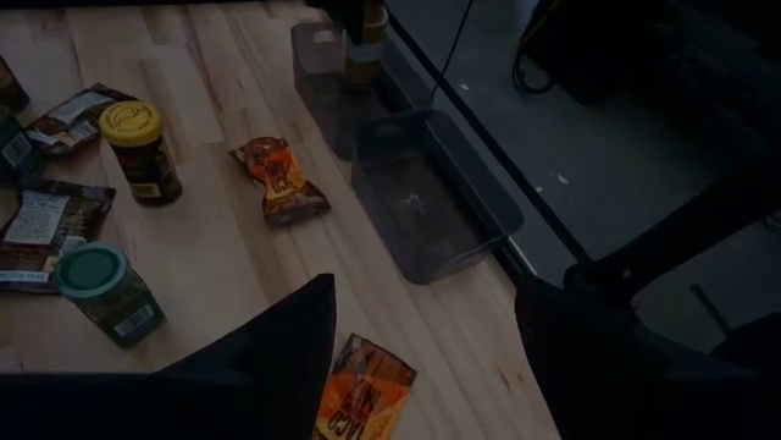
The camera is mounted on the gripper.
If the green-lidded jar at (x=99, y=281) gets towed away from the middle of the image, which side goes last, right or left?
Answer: right
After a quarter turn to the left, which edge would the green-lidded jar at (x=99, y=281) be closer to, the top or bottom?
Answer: bottom
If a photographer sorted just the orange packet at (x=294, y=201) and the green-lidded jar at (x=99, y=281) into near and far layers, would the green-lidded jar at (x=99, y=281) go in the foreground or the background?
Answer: the foreground
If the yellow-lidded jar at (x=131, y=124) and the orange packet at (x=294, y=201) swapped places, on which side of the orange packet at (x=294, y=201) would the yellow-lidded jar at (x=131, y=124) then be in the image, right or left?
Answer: right
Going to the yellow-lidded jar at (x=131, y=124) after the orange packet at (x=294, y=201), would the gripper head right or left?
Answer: left
